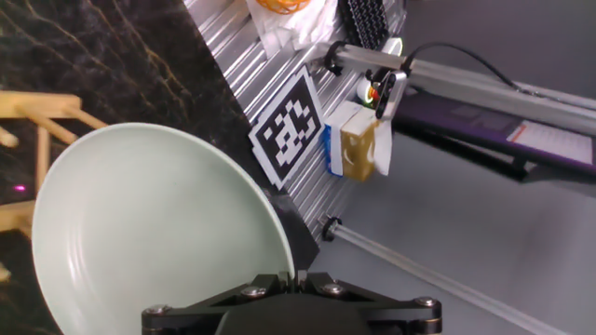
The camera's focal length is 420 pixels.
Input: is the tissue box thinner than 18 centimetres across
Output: Yes
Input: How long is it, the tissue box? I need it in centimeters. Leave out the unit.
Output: 16.0
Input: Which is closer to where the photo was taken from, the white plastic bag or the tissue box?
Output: white plastic bag
